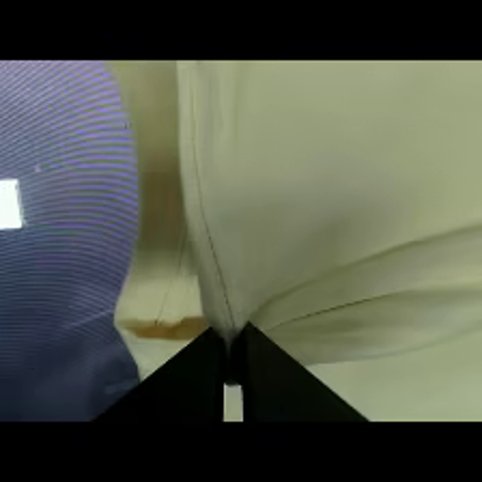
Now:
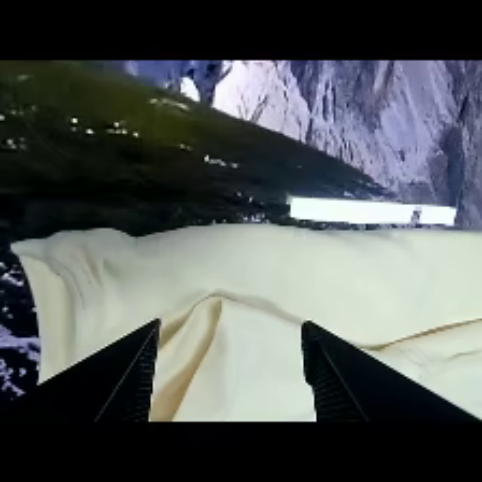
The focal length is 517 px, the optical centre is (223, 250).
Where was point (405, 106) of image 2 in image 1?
out of view
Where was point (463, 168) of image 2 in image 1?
out of view
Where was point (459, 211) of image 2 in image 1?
out of view
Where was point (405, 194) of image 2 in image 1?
out of view
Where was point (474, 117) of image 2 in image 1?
out of view
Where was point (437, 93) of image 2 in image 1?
out of view
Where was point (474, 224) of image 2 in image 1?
out of view
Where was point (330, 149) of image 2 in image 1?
out of view
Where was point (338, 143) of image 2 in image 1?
out of view
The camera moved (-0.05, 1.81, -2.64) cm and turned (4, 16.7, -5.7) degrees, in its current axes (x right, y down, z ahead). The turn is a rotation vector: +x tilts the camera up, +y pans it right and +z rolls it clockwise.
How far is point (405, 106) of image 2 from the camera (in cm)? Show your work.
Match in image 1: out of view, so can't triangulate
Depth by eye ≈ 36.8 cm
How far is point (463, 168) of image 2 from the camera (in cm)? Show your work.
Match in image 1: out of view, so can't triangulate
Depth by eye ≈ 41.7 cm
